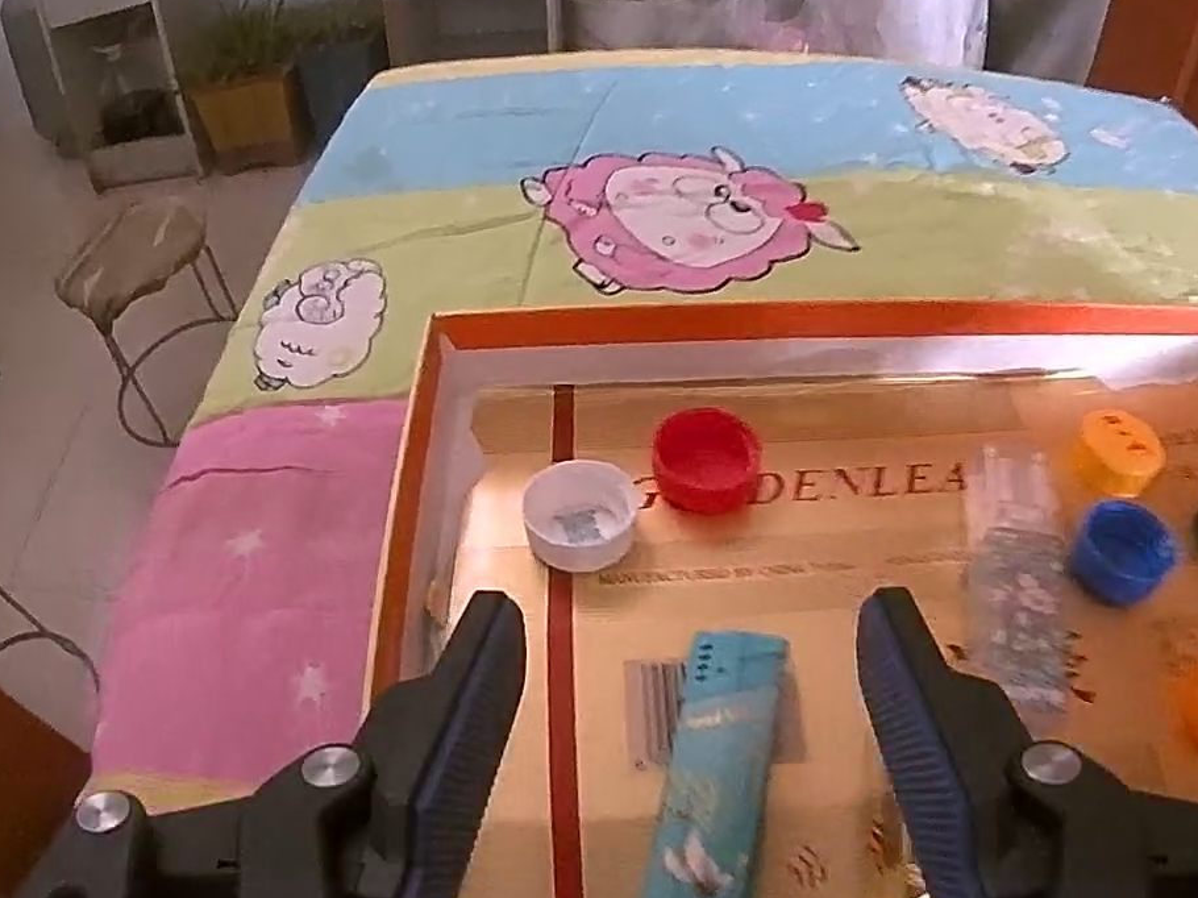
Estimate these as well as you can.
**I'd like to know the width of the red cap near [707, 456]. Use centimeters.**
3.0 cm

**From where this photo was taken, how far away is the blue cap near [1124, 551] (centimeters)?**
20.3 cm

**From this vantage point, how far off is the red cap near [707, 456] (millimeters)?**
228 mm

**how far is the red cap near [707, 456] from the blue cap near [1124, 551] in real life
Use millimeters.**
124 mm

